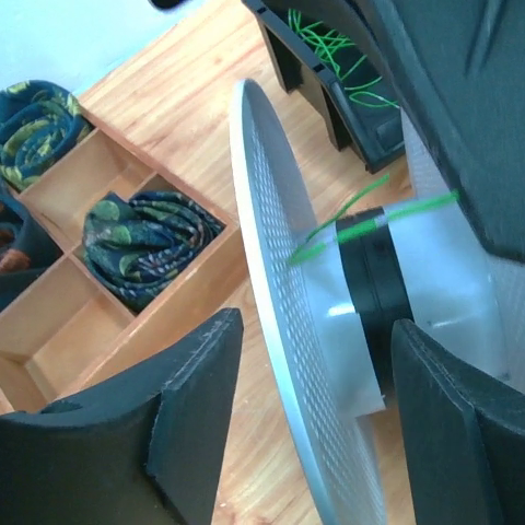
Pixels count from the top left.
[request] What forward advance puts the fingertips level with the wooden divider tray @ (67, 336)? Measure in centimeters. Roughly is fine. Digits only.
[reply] 10
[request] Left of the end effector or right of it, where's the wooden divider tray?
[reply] left
